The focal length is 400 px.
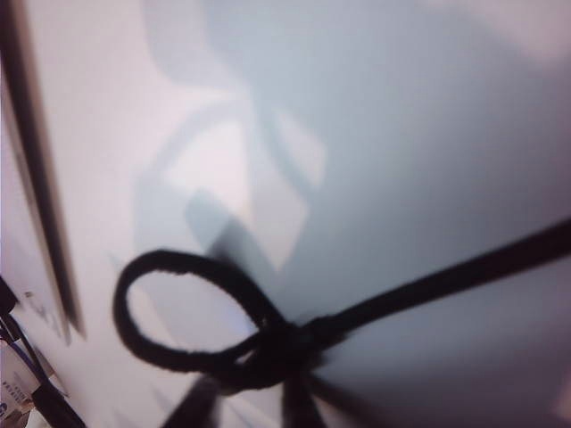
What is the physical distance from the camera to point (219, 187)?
0.08 m

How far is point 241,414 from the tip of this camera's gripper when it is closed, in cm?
5.3

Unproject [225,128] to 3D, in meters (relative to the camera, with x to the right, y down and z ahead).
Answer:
(-0.012, -0.015, 0.072)

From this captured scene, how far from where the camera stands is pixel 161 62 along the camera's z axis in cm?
7.4

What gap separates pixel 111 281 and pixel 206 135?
10.3cm

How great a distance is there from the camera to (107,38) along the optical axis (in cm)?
8.0

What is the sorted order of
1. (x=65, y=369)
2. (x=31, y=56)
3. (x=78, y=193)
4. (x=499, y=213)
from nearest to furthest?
(x=499, y=213), (x=31, y=56), (x=78, y=193), (x=65, y=369)

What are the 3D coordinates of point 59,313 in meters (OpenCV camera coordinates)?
(-0.117, 0.051, 0.206)

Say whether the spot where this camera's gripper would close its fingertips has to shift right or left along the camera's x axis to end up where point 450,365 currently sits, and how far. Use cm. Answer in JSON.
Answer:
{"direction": "right", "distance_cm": 3.5}

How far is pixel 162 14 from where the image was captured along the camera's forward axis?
68 mm

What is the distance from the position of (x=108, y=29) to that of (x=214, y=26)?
0.096 feet

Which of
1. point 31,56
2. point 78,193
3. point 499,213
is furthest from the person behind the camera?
point 78,193

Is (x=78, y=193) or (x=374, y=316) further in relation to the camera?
(x=78, y=193)

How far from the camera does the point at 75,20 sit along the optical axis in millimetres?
84

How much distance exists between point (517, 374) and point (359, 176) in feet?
0.12

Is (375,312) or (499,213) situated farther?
(375,312)

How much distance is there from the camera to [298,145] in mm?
64

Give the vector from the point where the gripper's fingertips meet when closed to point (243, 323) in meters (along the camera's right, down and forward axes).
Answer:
(-0.003, -0.009, 0.009)

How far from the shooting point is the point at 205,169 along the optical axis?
0.08 m

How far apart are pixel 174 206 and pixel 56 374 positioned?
441mm

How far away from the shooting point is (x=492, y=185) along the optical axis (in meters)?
0.05

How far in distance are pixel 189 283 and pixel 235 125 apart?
0.191ft

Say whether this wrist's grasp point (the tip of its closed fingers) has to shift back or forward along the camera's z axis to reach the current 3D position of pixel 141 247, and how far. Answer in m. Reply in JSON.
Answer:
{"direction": "forward", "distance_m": 0.026}

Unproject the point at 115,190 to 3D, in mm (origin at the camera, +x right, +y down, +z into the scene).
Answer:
(-48, -6, 112)

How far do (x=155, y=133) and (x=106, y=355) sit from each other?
186 millimetres

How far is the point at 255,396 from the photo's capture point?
123mm

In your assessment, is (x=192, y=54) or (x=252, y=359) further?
(x=252, y=359)
